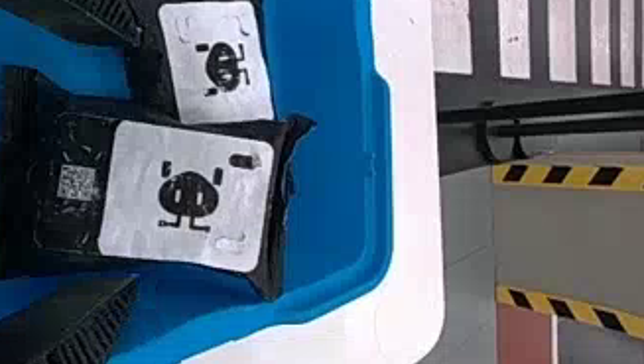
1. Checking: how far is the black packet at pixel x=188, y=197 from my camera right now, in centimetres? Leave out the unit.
16.9
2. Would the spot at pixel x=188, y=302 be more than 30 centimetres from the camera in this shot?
nope
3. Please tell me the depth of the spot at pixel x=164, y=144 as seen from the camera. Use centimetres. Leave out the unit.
16.6
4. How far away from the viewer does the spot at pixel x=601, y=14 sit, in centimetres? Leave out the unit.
363.3
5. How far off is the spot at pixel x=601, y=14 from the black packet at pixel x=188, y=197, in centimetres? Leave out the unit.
443.1
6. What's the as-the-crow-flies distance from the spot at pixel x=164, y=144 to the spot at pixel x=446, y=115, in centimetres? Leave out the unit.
149.1
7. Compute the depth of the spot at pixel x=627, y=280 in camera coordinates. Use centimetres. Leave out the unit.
188.0
